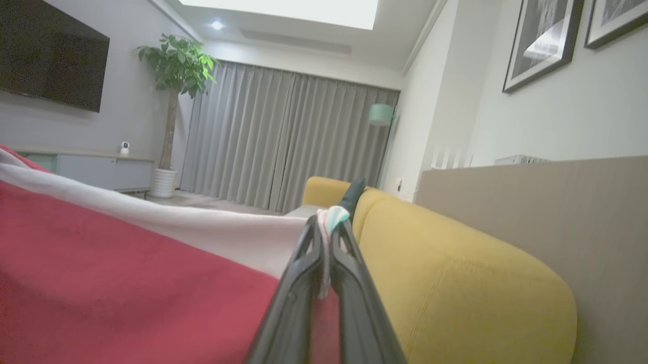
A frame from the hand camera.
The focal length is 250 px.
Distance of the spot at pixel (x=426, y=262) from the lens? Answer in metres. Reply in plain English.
Depth: 0.49 m.
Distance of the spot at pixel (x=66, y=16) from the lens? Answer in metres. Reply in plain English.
Depth: 1.85 m.
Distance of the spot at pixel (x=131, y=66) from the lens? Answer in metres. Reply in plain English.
Depth: 2.66 m.
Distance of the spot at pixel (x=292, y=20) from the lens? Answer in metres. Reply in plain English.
Depth: 2.88 m.
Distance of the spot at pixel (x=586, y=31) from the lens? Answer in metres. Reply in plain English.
Depth: 0.84 m.
